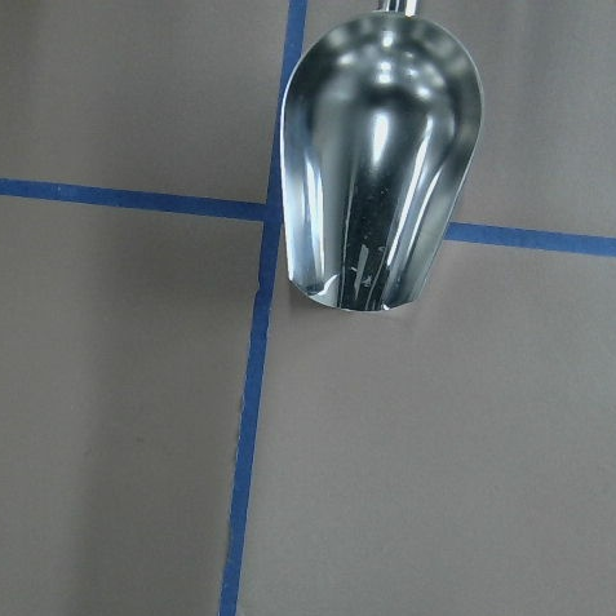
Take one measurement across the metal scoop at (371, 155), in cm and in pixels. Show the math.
Actual size ~ 9.5 cm
Endpoints: (279, 155), (472, 155)
Size in pixels = 472 - 279 = 193 px
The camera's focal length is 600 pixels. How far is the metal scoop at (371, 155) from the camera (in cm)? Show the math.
Distance = focal length * actual size / size in pixels = 600 * 9.5 / 193 = 29.5 cm
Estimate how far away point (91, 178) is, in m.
0.350
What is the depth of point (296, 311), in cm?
34.0
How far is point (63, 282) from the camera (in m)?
0.352
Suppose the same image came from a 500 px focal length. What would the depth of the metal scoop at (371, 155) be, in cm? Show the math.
Distance = focal length * actual size / size in pixels = 500 * 9.5 / 193 = 24.6 cm
